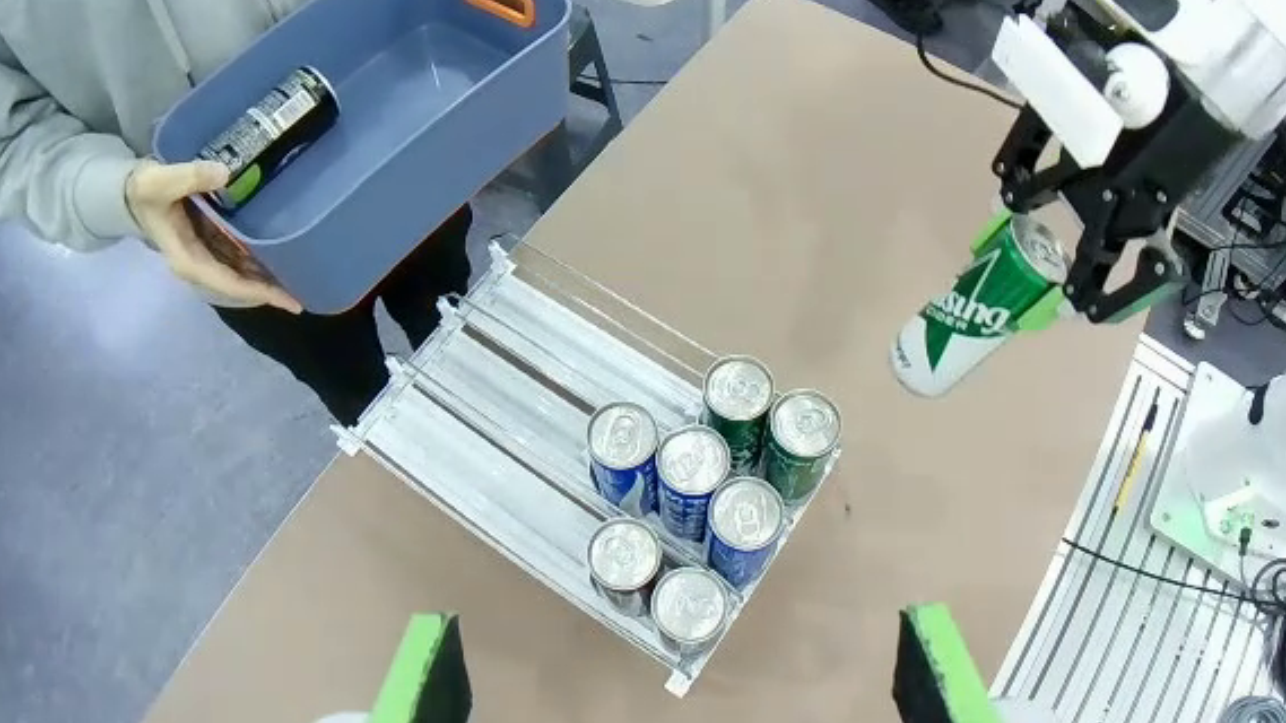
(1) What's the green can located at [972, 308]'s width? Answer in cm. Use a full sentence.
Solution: To fit around the green can located at [972, 308], the fingers should spread 4.6cm.
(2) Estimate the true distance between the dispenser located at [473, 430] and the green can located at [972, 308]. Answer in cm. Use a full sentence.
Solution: A string stretched from the dispenser located at [473, 430] to the green can located at [972, 308] would measure 44.4cm.
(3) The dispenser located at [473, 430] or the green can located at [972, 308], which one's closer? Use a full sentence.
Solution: Of the green can located at [972, 308] and the dispenser located at [473, 430], the shallower in depth is the green can.
